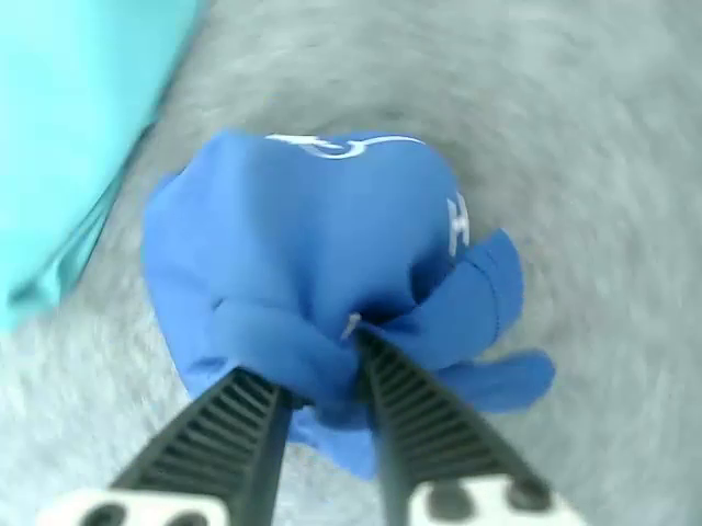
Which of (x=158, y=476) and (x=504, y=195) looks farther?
(x=504, y=195)

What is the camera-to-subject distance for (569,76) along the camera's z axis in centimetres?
25.7

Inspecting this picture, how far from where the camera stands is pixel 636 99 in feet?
0.83

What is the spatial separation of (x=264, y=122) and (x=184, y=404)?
0.17m

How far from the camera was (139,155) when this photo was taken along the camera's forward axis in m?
0.29

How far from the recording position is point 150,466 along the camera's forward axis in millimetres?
82

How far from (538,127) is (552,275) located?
3.05 inches

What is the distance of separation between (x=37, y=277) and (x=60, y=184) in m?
0.05

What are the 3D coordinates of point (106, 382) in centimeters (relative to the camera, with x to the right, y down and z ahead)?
(-14.2, 6.9, 29.0)

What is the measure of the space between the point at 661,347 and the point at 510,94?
150mm

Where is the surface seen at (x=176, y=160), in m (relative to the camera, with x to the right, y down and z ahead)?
(-0.101, -0.061, 0.289)

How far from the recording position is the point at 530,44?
0.26m

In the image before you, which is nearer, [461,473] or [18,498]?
[461,473]

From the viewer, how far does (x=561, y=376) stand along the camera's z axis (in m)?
0.25

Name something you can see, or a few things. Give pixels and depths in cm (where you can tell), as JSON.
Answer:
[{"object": "teal shirt", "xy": [66, 132], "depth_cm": 25.5}, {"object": "blue shirt", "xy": [319, 252]}]

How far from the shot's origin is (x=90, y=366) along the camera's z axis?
0.959ft

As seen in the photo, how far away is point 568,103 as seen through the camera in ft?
0.84

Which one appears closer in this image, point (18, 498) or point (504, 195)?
point (504, 195)
